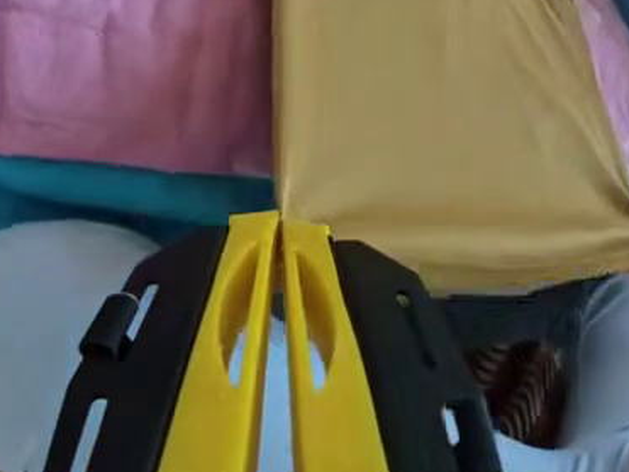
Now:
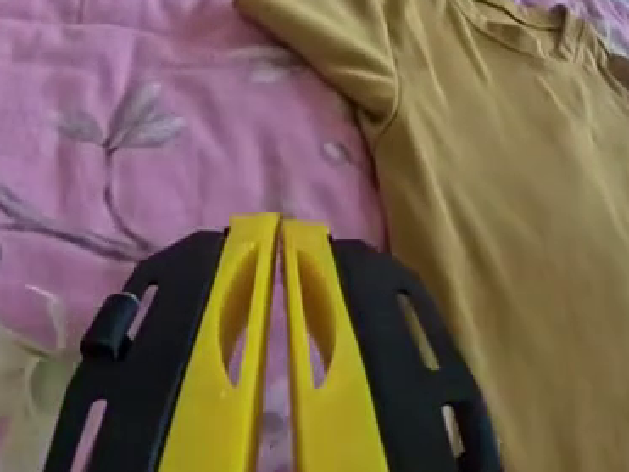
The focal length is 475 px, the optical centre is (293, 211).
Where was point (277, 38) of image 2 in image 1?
out of view
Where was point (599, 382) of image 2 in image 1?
[400, 4]
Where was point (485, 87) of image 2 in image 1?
out of view
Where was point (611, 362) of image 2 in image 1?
[413, 1]
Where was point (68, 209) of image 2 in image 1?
out of view
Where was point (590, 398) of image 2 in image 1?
[392, 7]
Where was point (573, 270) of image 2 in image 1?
out of view
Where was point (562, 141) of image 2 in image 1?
out of view
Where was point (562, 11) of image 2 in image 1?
out of view
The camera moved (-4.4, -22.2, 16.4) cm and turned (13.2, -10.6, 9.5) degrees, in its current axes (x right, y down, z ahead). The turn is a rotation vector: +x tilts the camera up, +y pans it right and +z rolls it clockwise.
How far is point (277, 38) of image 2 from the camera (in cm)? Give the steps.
Match in image 1: out of view, so can't triangulate
Estimated depth ≈ 33.2 cm
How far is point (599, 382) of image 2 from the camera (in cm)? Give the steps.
Match in image 1: (400, 4)
Lens distortion: too large to triangulate
Estimated depth ≈ 25.4 cm
